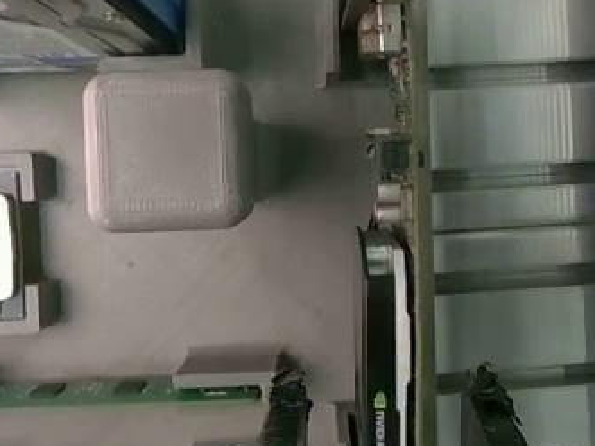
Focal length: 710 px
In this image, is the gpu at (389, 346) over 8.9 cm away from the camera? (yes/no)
Yes.
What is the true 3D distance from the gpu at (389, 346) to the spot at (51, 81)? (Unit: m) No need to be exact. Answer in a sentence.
Measured in 3D, the distance from the gpu at (389, 346) to the spot at (51, 81) is 0.16 m.
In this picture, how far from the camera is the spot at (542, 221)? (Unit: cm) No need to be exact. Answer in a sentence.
The spot at (542, 221) appears at a camera distance of 27 cm.
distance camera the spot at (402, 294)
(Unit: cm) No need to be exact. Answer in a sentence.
Relative to the camera, the spot at (402, 294) sits at a depth of 19 cm.
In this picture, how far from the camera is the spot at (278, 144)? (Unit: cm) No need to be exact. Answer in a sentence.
The depth of the spot at (278, 144) is 27 cm.
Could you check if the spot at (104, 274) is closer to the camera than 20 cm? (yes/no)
No.
